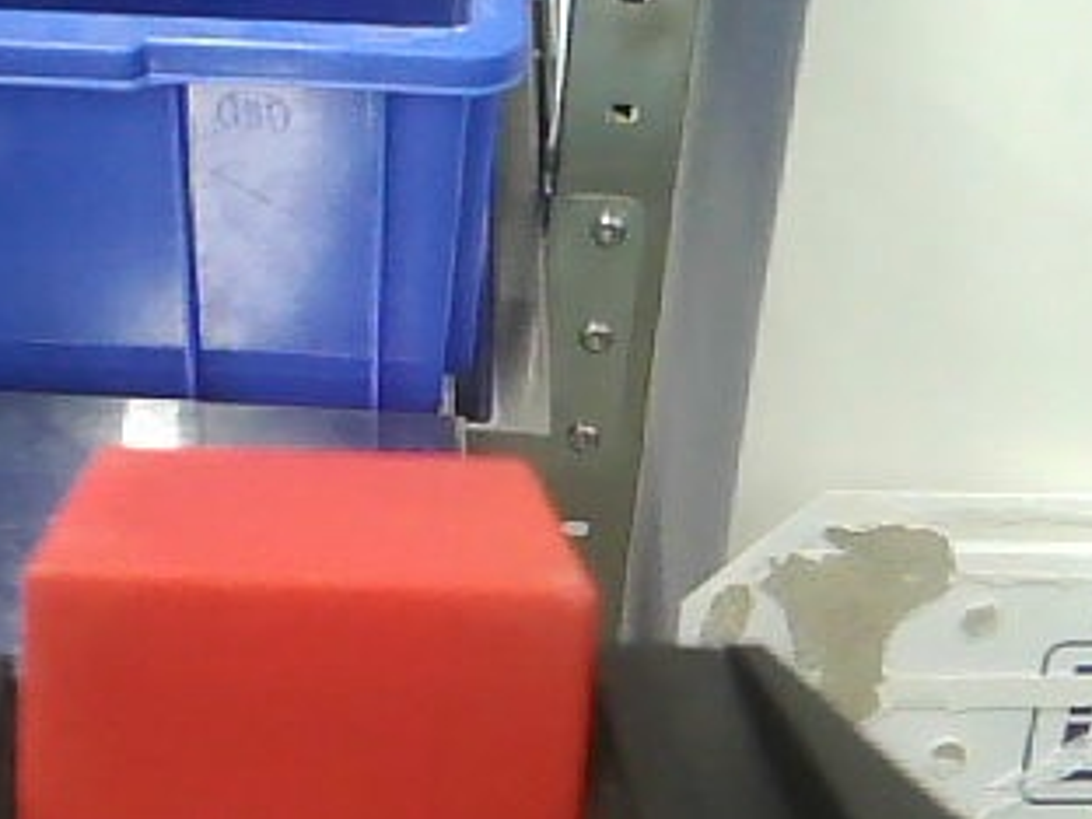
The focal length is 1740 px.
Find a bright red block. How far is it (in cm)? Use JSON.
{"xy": [302, 782], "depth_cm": 10.3}
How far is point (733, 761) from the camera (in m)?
0.102
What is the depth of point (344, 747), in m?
0.103
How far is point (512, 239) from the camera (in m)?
0.671
